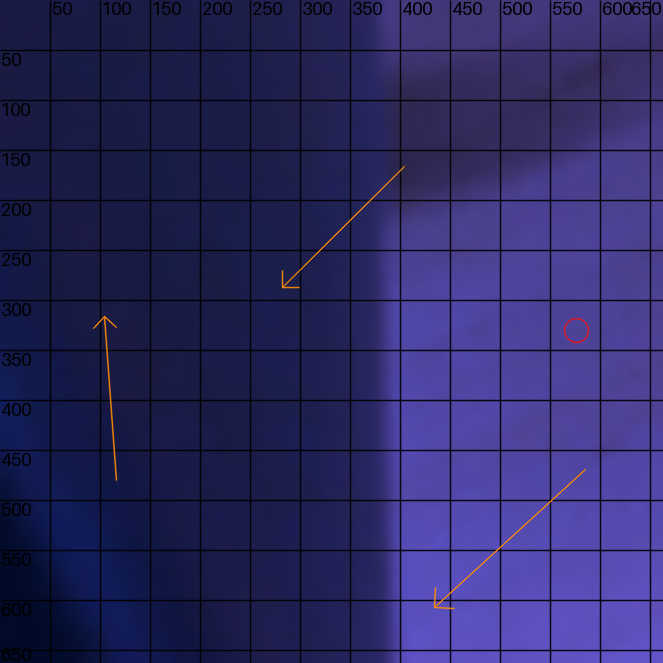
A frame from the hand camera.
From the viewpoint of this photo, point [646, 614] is 15 cm away.
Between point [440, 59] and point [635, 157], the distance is 2 cm.
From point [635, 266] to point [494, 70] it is 2 cm.
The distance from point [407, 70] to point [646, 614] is 6 cm.
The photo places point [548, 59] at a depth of 12 cm.
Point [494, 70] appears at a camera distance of 12 cm.
